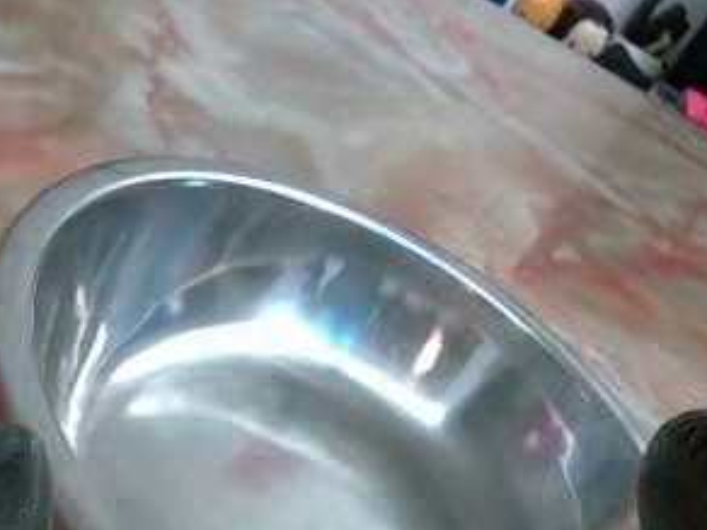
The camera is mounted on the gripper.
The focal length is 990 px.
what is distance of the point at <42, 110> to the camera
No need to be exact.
Somewhere near 33 centimetres.

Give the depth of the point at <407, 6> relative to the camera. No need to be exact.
About 74 centimetres from the camera.

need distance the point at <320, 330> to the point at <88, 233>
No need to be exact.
It's about 8 centimetres.

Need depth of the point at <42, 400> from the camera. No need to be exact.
Looks like 16 centimetres.

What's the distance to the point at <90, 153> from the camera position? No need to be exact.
Somewhere near 32 centimetres.

